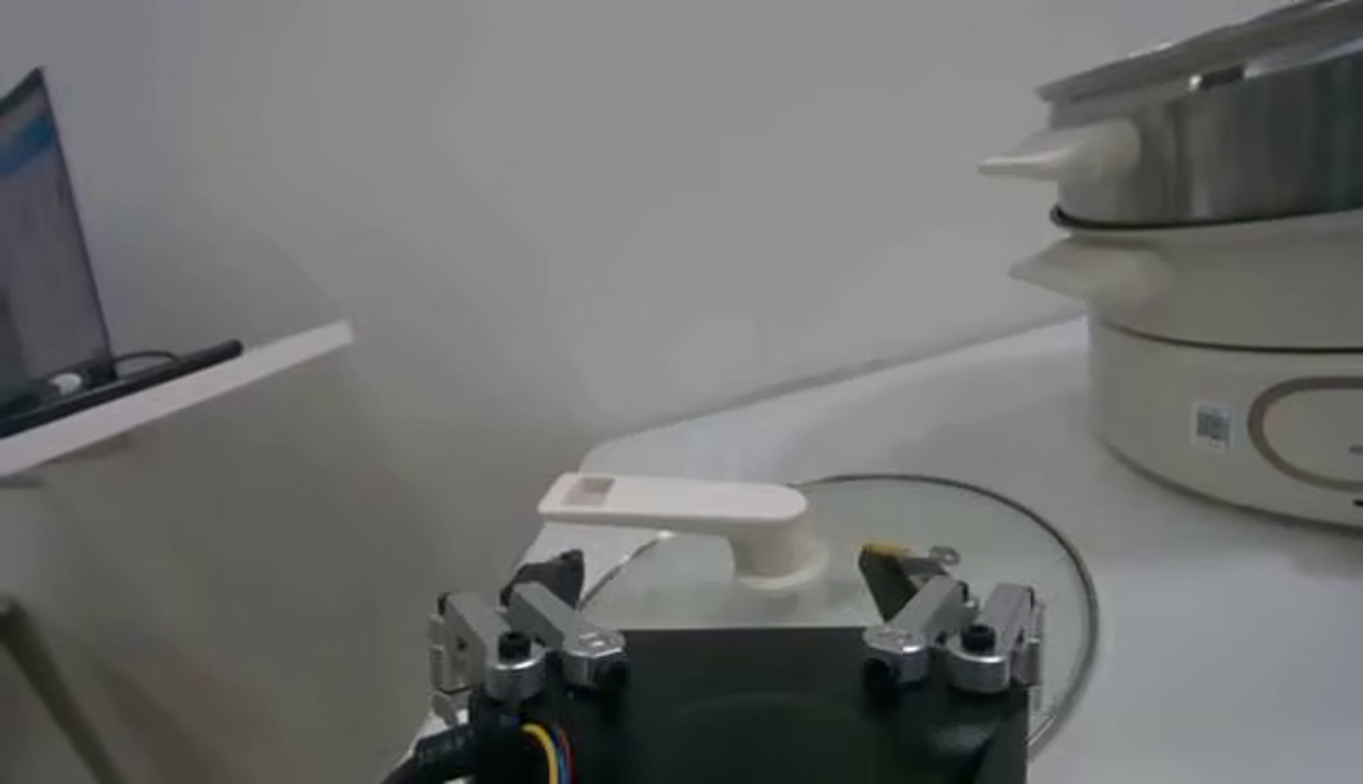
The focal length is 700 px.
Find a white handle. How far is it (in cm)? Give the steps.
Location: (1087, 154)
Endpoints: (980, 169), (1138, 145)
Size in the image = √((1138 − 980)² + (169 − 145)²) = 160 px
Physical size ≈ 7.4 cm
Distance from the camera = focal length × physical size / size in the image = 700 × 7.4 / 160 = 32.4 cm
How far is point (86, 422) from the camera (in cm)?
38.1
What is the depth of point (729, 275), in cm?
71.8
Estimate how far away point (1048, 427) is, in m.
0.49
